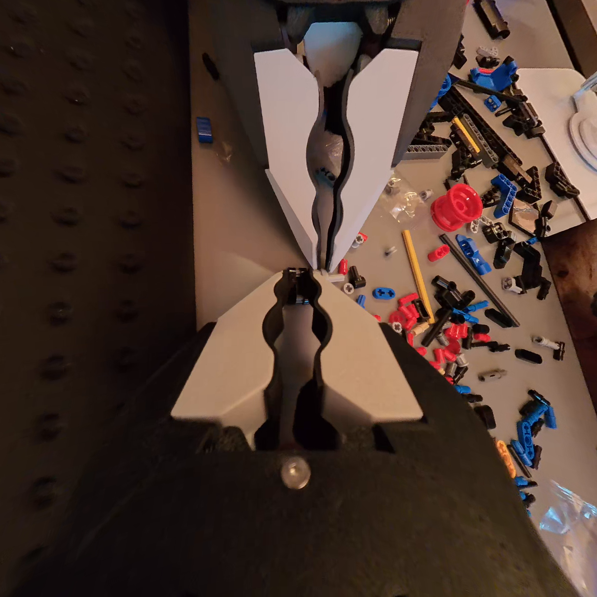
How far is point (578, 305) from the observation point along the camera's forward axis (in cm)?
21.4

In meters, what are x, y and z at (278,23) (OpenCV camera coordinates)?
(-0.007, -0.101, 0.092)

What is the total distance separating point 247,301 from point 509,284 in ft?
0.721

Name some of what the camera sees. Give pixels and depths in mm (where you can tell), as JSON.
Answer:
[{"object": "small black connector", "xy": [296, 288], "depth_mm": 152}, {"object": "grey pin", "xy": [334, 278]}]

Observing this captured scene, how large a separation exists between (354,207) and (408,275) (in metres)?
0.083

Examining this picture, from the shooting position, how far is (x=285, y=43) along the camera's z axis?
0.098 metres

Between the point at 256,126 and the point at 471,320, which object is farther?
the point at 471,320

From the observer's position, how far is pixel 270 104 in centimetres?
10.5

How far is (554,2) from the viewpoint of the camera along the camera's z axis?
1.257 feet

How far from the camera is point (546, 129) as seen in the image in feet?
0.931

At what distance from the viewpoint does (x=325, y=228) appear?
0.172 m

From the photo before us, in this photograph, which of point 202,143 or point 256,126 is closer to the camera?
point 256,126

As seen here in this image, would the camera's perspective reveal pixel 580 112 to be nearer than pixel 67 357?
No

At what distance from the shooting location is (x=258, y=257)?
0.154 metres

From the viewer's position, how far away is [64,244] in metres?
0.109

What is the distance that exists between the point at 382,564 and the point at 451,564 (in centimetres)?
1.1

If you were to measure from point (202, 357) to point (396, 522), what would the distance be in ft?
0.206

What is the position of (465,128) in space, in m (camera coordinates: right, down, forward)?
(0.159, -0.162, 0.238)
